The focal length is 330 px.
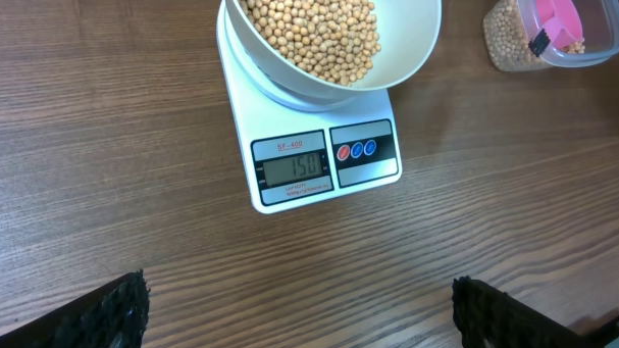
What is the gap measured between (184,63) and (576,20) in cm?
45.6

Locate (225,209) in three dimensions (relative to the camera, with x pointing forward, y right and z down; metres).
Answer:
(0.278, -0.070, 0.030)

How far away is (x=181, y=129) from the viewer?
0.274 m

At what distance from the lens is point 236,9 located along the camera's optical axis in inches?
7.74

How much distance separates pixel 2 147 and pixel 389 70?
288 millimetres

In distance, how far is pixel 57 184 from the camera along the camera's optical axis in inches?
9.36

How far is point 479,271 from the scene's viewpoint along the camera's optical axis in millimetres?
366

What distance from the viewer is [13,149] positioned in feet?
0.760

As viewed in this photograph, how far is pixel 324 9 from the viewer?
26.4 cm

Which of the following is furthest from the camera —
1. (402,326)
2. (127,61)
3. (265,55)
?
(402,326)

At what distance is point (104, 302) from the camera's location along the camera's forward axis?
76 millimetres

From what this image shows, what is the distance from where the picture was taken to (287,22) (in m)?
0.252

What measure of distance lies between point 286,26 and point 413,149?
18.6 centimetres

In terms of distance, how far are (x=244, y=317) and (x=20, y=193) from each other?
0.187 metres

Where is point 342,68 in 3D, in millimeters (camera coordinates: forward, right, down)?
(276, 27, -87)

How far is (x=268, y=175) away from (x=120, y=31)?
16.7cm

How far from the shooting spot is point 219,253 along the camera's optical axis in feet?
0.891

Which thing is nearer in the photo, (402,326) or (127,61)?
(127,61)

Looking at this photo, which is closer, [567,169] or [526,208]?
[526,208]

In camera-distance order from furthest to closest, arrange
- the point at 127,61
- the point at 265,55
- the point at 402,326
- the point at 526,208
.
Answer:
the point at 526,208 > the point at 402,326 > the point at 127,61 > the point at 265,55

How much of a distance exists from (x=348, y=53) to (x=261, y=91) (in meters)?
0.079

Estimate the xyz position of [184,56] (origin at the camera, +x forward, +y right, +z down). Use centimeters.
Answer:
(28.2, -10.7, -10.0)

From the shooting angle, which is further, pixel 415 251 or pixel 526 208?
pixel 526 208
